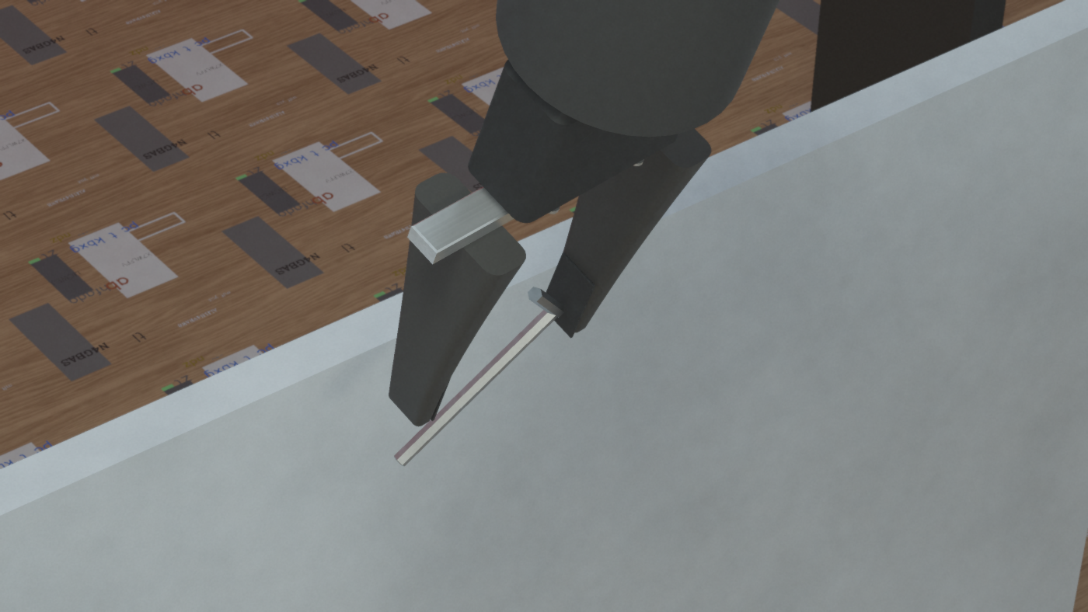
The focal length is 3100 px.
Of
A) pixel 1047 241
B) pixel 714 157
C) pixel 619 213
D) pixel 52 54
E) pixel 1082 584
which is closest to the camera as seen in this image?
pixel 619 213

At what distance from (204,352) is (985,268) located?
134.6cm

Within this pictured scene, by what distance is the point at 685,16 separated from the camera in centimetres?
78.9

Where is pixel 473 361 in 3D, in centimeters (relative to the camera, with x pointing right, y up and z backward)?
(-2.5, -2.0, -112.2)

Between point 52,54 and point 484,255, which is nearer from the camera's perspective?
point 484,255

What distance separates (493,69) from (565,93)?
2.10m

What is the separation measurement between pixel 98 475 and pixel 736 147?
29.6 centimetres

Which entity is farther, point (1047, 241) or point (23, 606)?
point (1047, 241)

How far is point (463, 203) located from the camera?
2.844 feet

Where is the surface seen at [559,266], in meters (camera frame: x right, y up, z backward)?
(0.005, 0.012, -0.967)

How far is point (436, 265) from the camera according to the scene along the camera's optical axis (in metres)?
0.88

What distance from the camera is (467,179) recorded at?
2.77 metres

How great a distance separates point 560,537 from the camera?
47.66 inches

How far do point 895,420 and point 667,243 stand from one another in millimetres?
206

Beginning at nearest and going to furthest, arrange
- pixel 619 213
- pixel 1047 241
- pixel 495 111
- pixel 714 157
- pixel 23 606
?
pixel 495 111 → pixel 619 213 → pixel 23 606 → pixel 714 157 → pixel 1047 241

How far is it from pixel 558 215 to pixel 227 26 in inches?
17.01

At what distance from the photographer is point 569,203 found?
2.74m

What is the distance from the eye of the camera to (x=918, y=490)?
1361 millimetres

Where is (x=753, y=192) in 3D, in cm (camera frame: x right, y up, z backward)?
(7.9, 4.3, -117.6)

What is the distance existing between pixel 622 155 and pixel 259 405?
234 mm

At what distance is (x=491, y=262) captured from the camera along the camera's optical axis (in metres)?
0.86

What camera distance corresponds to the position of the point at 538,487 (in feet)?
3.89

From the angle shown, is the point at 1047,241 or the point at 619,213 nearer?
the point at 619,213
